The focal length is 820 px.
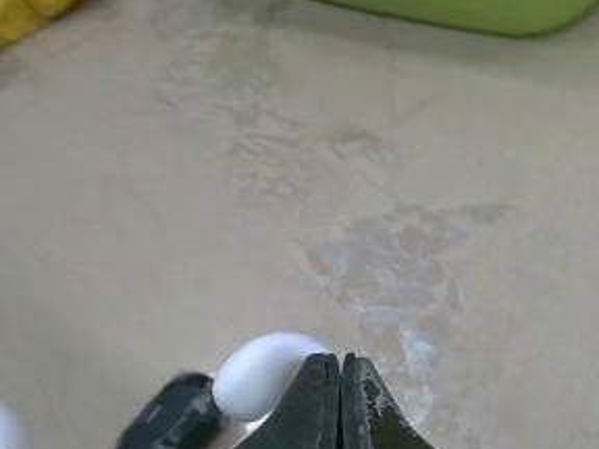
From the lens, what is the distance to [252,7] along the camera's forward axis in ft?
2.001

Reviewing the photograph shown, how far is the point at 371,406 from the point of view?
0.365ft

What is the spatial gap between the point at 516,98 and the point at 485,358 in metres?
0.173

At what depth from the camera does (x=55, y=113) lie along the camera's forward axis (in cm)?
60.3

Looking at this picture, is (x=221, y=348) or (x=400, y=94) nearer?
(x=221, y=348)

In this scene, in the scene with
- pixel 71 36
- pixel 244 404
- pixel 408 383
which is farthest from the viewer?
pixel 71 36

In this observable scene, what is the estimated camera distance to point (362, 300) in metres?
0.446

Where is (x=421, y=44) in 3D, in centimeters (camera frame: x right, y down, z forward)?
(8.1, -11.8, 54.3)

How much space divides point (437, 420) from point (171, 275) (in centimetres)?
18.5

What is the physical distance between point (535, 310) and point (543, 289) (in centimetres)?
1.3

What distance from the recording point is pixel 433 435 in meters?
0.392

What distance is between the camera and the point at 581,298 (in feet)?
1.349

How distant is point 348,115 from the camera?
1.723ft

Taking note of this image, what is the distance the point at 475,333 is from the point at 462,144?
12.6 centimetres

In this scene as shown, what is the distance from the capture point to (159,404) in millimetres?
417

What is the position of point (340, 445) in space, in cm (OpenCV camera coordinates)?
(0.5, 2.8, 10.1)

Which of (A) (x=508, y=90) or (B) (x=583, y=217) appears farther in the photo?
(A) (x=508, y=90)

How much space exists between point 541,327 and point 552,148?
0.116 meters

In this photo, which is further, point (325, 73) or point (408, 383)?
point (325, 73)

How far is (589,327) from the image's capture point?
0.401 metres

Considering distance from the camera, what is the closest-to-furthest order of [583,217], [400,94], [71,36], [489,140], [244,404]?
[244,404], [583,217], [489,140], [400,94], [71,36]

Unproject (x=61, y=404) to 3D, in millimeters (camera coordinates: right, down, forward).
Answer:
(-133, 101, 462)

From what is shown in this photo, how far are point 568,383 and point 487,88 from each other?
0.201 metres
